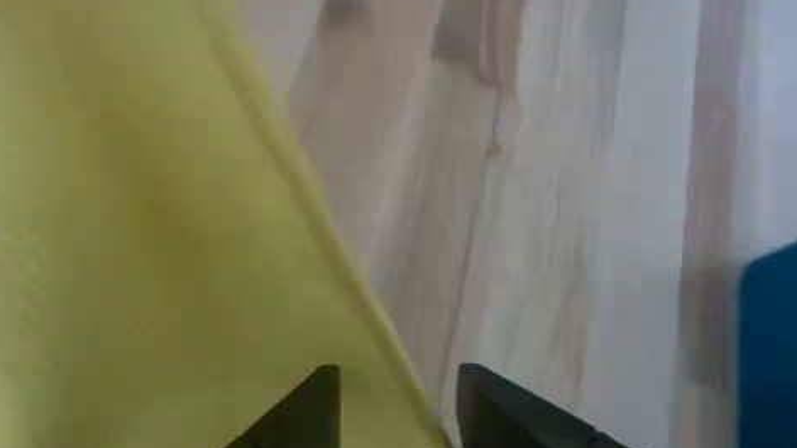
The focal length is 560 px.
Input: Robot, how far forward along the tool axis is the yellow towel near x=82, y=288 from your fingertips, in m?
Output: roughly 0.043 metres
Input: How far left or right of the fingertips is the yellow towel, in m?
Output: 0.082 metres left
